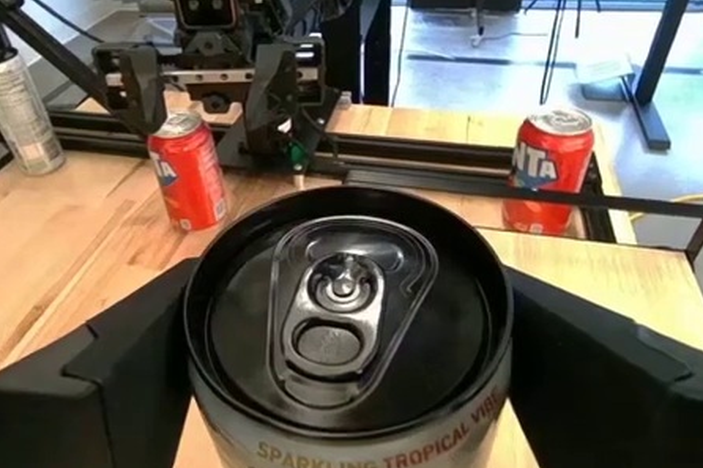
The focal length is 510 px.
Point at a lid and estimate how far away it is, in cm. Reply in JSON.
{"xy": [565, 120], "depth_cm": 45.6}
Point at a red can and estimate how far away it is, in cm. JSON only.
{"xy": [182, 144], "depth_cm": 49.0}
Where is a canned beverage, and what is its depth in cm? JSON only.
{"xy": [347, 320], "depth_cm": 8.6}
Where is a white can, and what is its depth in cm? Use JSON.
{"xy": [3, 81], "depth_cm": 58.8}
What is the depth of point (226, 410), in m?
0.079
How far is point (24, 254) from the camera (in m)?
0.552
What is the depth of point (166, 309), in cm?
7.9
